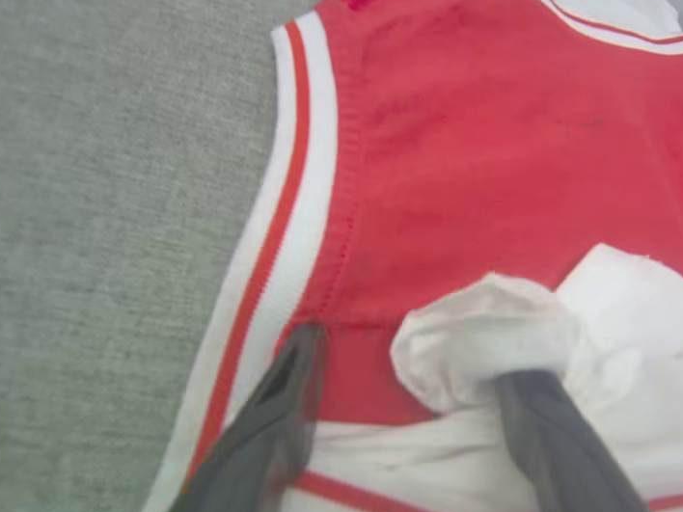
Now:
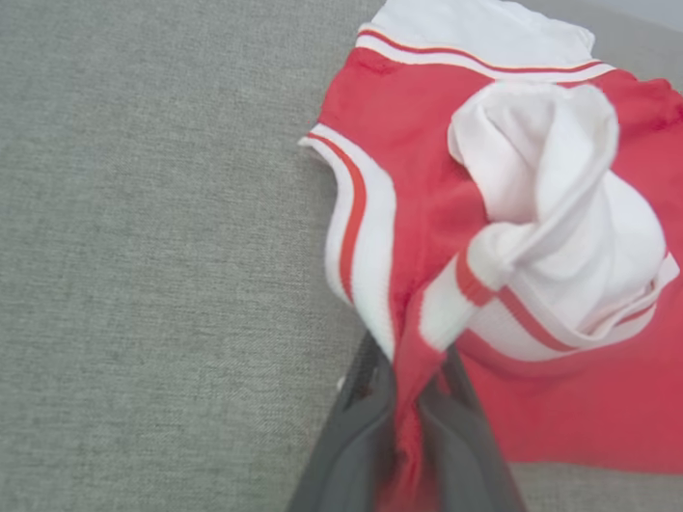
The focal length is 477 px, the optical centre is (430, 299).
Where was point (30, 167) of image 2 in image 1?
out of view
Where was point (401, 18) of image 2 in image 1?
out of view
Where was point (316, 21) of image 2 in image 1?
out of view
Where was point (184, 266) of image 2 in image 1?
[6, 294]
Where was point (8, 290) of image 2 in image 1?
out of view
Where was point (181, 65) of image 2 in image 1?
out of view
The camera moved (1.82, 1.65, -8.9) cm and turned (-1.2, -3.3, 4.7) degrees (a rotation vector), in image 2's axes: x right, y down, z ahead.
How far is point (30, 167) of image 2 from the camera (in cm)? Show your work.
Same point in image 1: out of view, so can't triangulate
Estimated depth ≈ 18.6 cm
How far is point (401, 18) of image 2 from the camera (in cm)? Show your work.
Same point in image 1: out of view, so can't triangulate
Estimated depth ≈ 26.1 cm
